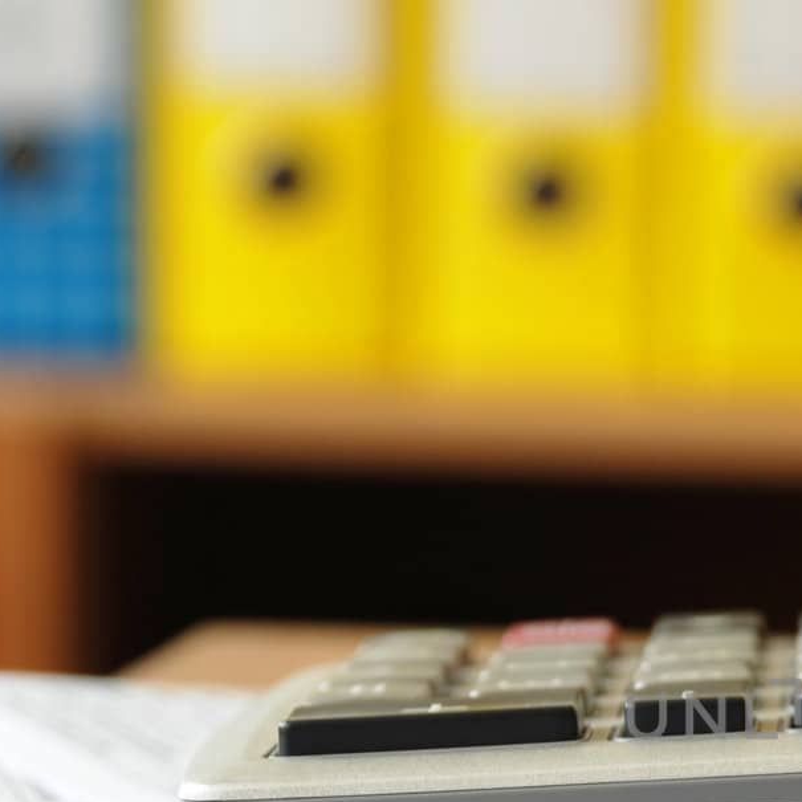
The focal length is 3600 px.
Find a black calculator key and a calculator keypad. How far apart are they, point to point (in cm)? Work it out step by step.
Black calculator key: at (424, 727), depth ≈ 31.4 cm
Calculator keypad: at (743, 680), depth ≈ 32.6 cm
Offset across the image ≈ 2.7 cm
Depth offset = 32.6 - 31.4 = 1.2 cm
Total distance = √(offset across the image² + depth offset²) = √(2.7² + 1.2²) = 3.0 cm
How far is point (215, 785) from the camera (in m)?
0.308
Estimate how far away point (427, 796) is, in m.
0.309
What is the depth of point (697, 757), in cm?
31.0
